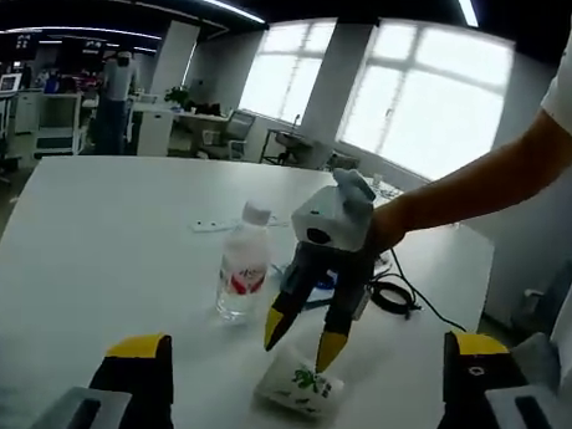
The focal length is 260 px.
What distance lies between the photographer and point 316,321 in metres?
0.40

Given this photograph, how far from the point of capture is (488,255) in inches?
43.08

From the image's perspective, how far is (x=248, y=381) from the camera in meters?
0.27

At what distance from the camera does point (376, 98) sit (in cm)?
273.4

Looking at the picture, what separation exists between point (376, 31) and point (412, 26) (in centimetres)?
49.7

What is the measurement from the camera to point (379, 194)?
5.230 ft

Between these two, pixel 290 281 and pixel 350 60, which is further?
pixel 350 60

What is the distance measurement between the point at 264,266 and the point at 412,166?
103.13 inches

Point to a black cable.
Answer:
(401,295)

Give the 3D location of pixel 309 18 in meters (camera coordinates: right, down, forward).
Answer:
(0.286, -3.103, 3.265)

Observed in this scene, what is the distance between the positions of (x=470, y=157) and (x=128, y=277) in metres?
2.70

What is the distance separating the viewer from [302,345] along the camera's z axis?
34.3 cm

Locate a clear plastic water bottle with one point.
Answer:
(241,264)

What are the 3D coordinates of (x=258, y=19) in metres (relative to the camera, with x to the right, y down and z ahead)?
(-0.578, -3.468, 3.693)

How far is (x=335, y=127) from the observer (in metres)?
3.12

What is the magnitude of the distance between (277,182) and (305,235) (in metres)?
0.87

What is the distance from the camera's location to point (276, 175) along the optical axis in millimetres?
1228

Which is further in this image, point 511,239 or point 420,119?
point 420,119

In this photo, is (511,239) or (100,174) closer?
(100,174)
